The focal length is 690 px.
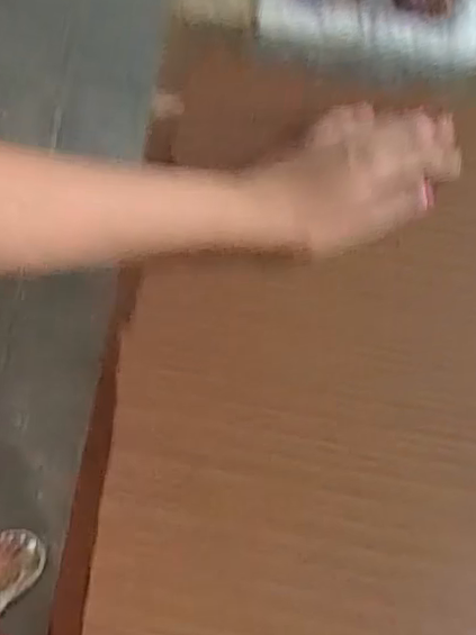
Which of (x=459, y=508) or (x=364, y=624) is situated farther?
(x=459, y=508)

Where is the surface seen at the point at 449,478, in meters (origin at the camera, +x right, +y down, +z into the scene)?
(0.122, 0.093, 0.413)

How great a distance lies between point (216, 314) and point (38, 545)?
3.261 ft

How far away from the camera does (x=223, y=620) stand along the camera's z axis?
0.36 m

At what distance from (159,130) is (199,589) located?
506 millimetres

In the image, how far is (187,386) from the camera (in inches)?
16.61

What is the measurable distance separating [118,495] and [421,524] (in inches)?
6.73

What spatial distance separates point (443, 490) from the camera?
1.341 ft

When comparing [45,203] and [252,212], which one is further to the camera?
[252,212]

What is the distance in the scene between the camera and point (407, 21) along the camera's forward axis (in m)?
0.63

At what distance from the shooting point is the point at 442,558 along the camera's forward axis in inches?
15.37

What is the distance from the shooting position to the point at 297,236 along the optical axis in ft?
1.49

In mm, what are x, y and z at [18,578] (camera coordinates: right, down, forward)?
(-405, 482, 1243)

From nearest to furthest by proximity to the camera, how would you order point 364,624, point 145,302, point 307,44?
point 364,624 → point 145,302 → point 307,44

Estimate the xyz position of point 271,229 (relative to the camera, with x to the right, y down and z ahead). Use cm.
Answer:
(2.1, -5.6, 44.6)

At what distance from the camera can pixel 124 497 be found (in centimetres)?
38.8

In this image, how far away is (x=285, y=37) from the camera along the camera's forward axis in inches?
25.46

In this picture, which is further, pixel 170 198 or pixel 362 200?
pixel 362 200

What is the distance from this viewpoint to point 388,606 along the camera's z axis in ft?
1.23

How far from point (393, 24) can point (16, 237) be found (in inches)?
16.65

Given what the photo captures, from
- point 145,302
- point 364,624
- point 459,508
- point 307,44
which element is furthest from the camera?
point 307,44

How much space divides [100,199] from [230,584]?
0.23 metres
